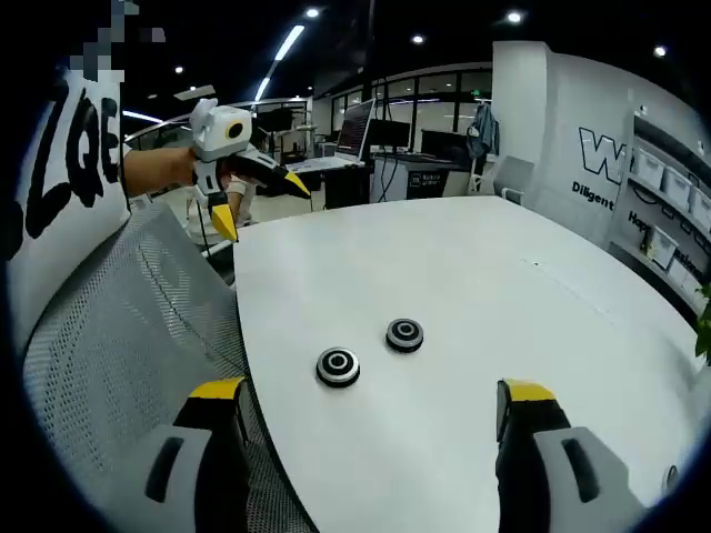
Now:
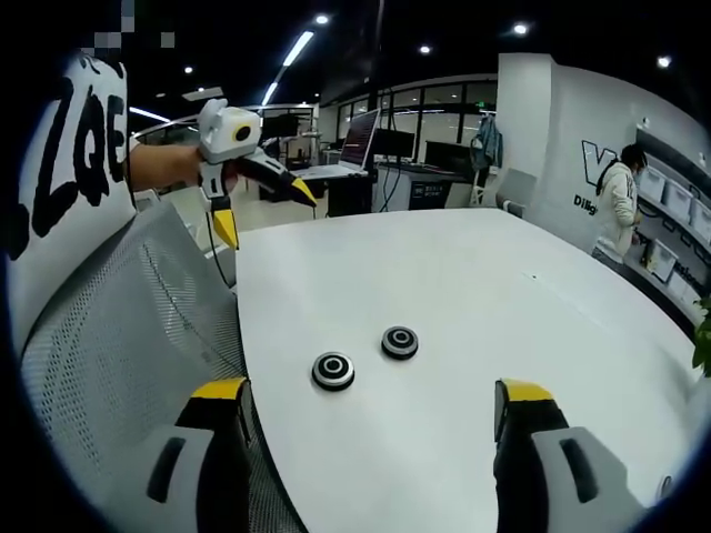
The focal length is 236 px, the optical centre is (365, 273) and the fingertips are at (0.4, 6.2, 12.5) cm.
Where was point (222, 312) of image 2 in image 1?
[222, 311]
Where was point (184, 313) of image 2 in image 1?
[183, 314]
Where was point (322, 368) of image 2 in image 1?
[327, 364]
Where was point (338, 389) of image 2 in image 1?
[343, 385]
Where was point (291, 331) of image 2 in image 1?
[293, 326]
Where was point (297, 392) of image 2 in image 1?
[301, 389]
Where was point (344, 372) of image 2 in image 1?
[349, 368]
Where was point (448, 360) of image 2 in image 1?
[453, 352]
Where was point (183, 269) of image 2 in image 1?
[181, 269]
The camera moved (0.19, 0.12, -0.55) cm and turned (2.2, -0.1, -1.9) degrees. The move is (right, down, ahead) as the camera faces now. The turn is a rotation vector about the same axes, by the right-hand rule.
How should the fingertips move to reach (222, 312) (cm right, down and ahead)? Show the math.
Match in image 1: (222, 311)
Lens distortion: too large to triangulate
Depth ≈ 29.0 cm
Right of the camera ≈ -20.4 cm
Down from the camera ≈ 5.6 cm
From the fingertips = (right, down, depth) - fingertips = (-20.4, 5.6, 29.0) - (0.4, 6.2, 12.5) = (-20.8, -0.6, 16.5) cm
Is that point where the fingertips would close? no
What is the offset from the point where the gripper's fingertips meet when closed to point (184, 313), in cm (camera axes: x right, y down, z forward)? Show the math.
Match in image 1: (183, 314)
Lens distortion: too large to triangulate
Depth ≈ 20.4 cm
Right of the camera ≈ -20.1 cm
Down from the camera ≈ 4.5 cm
From the fingertips = (right, down, depth) - fingertips = (-20.1, 4.5, 20.4) - (0.4, 6.2, 12.5) = (-20.5, -1.7, 7.9) cm
Is that point where the fingertips would close? no
